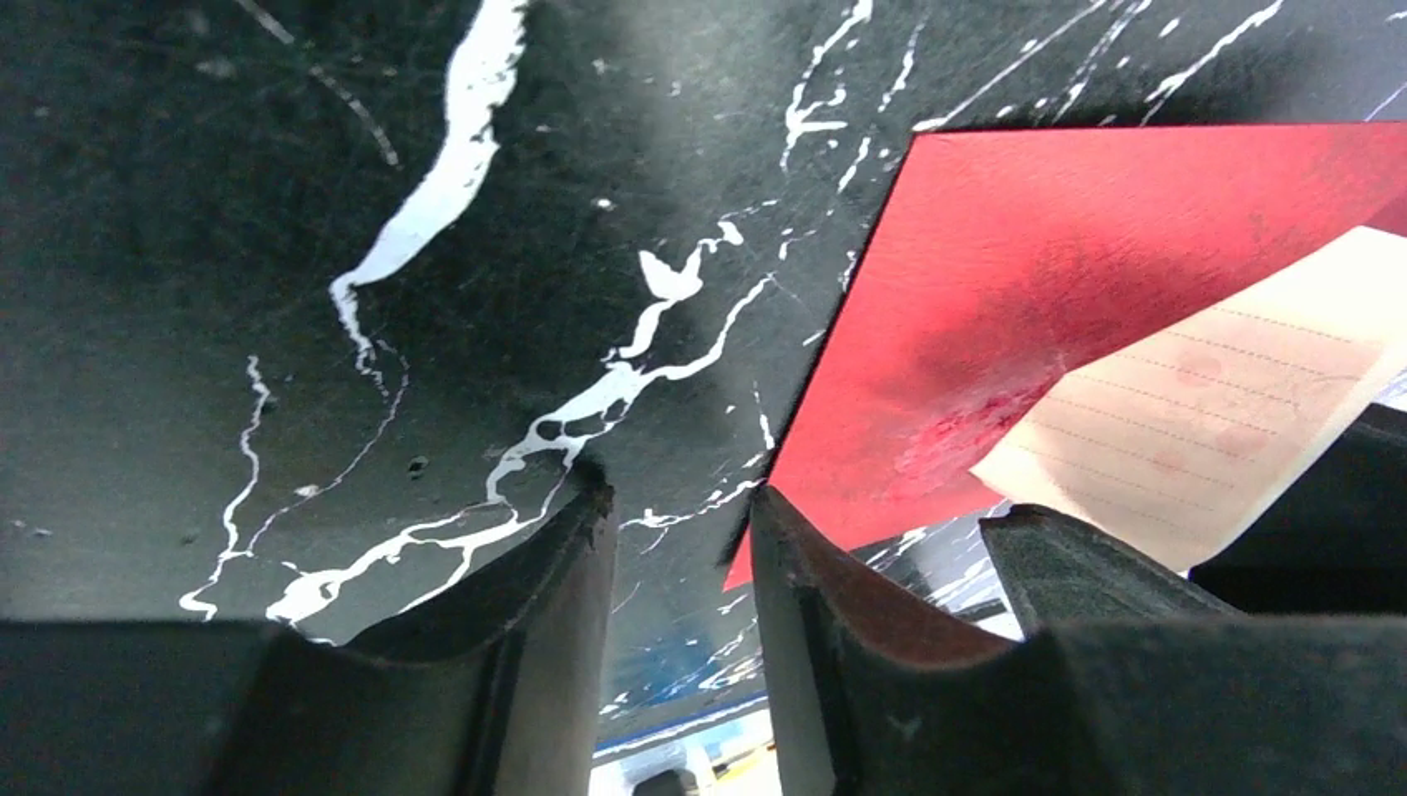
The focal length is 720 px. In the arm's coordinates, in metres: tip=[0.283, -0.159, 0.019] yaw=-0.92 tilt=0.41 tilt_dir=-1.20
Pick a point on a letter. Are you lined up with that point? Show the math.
Letter: pixel (1195, 415)
Going straight down, the gripper lands at: (669, 467)
Error right in the image: about 0.119 m
Error up in the image: about -0.004 m
Image right, in the arm's axes = (cos(yaw), sin(yaw)) = (cos(-0.92), sin(-0.92)) = (0.606, -0.796)
Image up, in the arm's axes = (-sin(yaw), cos(yaw)) = (0.796, 0.606)
Move = error right * image right + error up * image up = 0.119 * (0.606, -0.796) + (-0.004) * (0.796, 0.606) = (0.069, -0.097) m
Goal = tip + move = (0.283, -0.159) + (0.069, -0.097) = (0.352, -0.256) m
Length of the move = sqrt(0.069^2 + (-0.097)^2) = 0.119 m
Lined up (within 0.02 m)? 0.119 >= 0.02, so no
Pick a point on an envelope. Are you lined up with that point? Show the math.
Envelope: pixel (1064, 266)
Going straight down, the gripper lands at: (669, 467)
Error right in the image: about 0.079 m
Error up in the image: about 0.036 m
Image right, in the arm's axes = (cos(yaw), sin(yaw)) = (cos(-0.92), sin(-0.92)) = (0.606, -0.796)
Image up, in the arm's axes = (-sin(yaw), cos(yaw)) = (0.796, 0.606)
Move = error right * image right + error up * image up = 0.079 * (0.606, -0.796) + 0.036 * (0.796, 0.606) = (0.077, -0.041) m
Goal = tip + move = (0.283, -0.159) + (0.077, -0.041) = (0.360, -0.200) m
Length of the move = sqrt(0.077^2 + (-0.041)^2) = 0.087 m
Lined up (within 0.02 m)? 0.087 >= 0.02, so no
